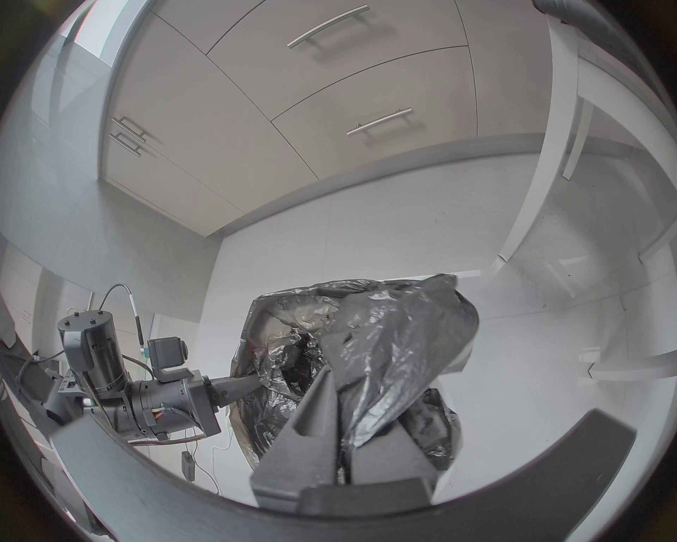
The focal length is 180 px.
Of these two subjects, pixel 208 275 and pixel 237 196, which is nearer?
pixel 237 196

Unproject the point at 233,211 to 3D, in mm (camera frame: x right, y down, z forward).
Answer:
(-434, -248, 680)

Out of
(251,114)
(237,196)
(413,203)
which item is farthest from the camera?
(237,196)

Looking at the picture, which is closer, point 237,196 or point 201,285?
point 237,196

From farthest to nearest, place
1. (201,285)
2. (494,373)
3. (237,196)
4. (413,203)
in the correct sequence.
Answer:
(201,285) → (237,196) → (413,203) → (494,373)

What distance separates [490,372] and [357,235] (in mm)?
461

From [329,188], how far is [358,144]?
0.235 m

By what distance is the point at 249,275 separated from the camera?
0.715 metres

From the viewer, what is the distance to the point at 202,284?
2.811 ft

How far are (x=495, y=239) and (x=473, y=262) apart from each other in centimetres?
8.3

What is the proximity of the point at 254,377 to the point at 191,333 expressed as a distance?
932mm

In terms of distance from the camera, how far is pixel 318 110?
0.325 m

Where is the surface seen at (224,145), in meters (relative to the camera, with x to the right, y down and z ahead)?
(-0.315, -0.348, 0.395)

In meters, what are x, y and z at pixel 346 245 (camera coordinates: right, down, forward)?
(0.027, -0.074, 0.527)

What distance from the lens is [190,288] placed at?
793 millimetres

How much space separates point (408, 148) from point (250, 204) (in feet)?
1.890

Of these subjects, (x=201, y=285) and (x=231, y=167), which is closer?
(x=231, y=167)

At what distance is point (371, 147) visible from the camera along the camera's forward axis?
407 millimetres

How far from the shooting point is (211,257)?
0.923 metres

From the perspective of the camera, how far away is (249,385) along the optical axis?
6.54 inches

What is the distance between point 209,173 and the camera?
1.590 ft

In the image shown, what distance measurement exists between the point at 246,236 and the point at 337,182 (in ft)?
1.756

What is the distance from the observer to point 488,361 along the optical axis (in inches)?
10.46
